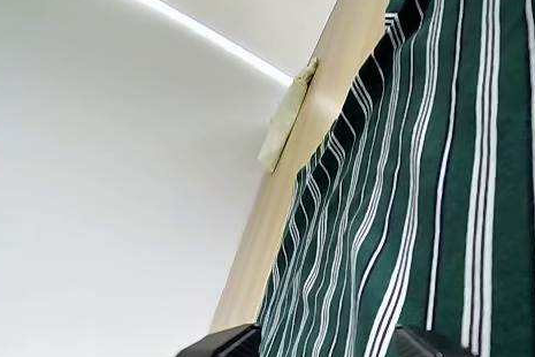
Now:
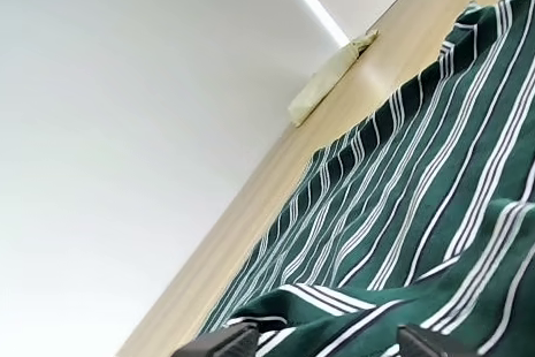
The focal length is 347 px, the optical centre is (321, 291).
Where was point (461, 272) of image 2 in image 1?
moved
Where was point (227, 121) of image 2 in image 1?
[206, 192]
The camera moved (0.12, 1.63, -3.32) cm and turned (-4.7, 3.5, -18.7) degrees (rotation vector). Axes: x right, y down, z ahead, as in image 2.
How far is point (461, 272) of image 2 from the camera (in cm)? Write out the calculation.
In image 1: it moved, so can't triangulate
Depth by eye ≈ 13.2 cm
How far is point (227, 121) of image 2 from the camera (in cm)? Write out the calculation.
In image 1: (206, 192)
Lens distortion: small
Without the rotation = (206, 192) rotated by (4.7, -3.5, 18.7) degrees = (223, 121)
Parallax in x = 223 - 227 = -4 px, too small to triangulate
Depth by eye ≈ 76.6 cm
